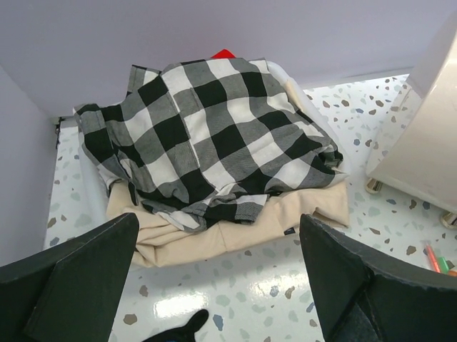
[request] How big is the gap between the gripper tips and the orange highlighter?
[reply] ~41.8 cm
